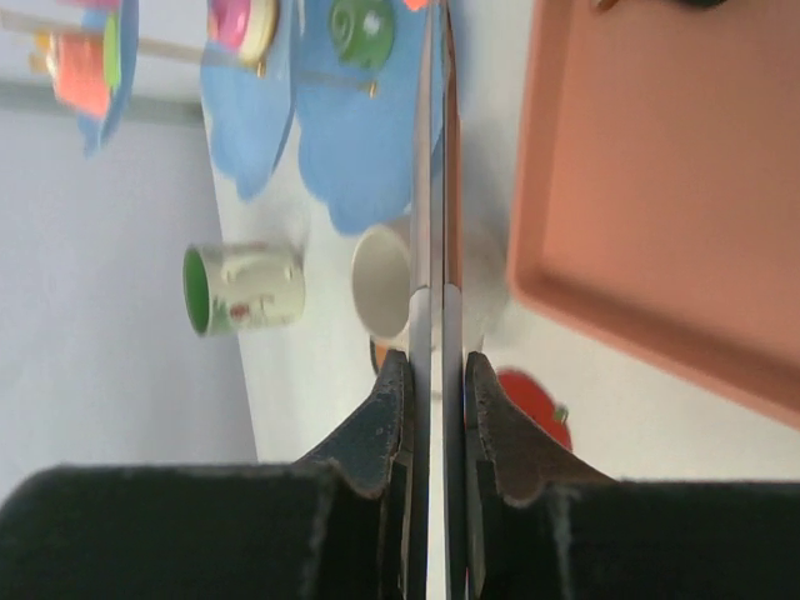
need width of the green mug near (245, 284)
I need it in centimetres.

Somewhere near 9.6 cm.

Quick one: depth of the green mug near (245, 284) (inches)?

Around 23.2 in.

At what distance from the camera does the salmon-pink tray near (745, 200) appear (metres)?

Looks like 0.238 m.

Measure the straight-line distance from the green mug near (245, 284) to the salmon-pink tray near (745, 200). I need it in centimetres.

It comes to 50.1 cm.

